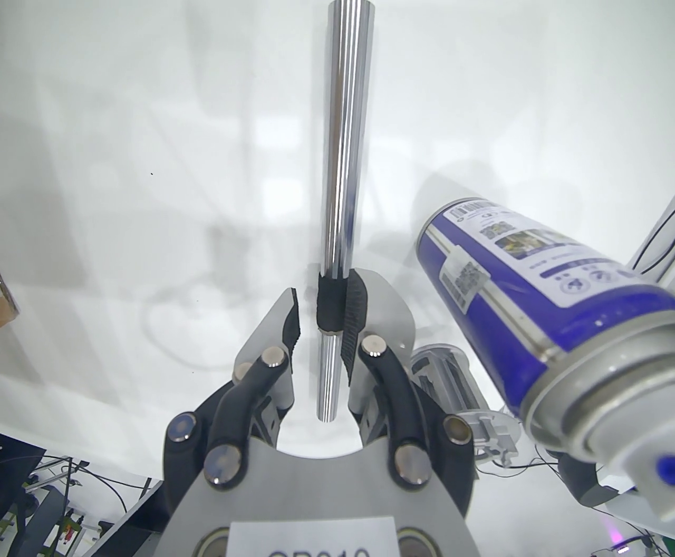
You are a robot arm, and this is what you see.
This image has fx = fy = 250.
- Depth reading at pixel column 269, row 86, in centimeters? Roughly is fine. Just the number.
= 10
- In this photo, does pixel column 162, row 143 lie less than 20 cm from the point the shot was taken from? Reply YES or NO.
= YES.
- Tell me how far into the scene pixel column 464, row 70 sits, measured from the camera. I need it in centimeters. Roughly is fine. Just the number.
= 9
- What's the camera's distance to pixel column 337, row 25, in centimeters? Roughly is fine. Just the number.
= 7
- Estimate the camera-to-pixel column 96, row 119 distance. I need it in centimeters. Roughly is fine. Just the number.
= 10
